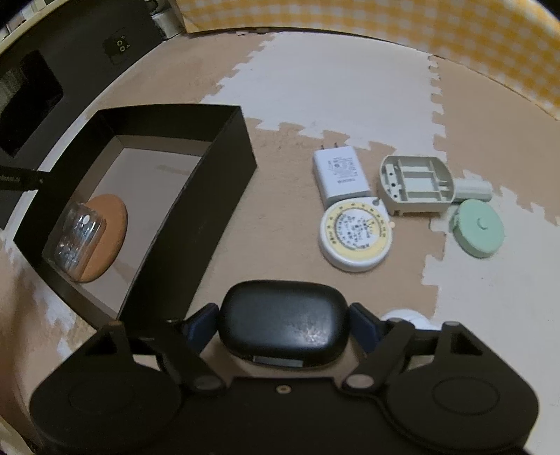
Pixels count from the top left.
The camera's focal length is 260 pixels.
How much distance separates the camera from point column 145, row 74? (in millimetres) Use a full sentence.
The camera is separated from point column 145, row 74 by 376 mm.
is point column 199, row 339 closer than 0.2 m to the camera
Yes.
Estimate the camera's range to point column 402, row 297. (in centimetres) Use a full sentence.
The distance between the lens and point column 402, row 297 is 16.9 cm.
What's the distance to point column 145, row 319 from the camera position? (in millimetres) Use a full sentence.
The distance between the lens and point column 145, row 319 is 134 mm.
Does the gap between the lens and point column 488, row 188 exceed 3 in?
Yes.
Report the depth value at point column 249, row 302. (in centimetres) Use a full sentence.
In this image, the depth of point column 249, row 302 is roughly 13.0 cm.
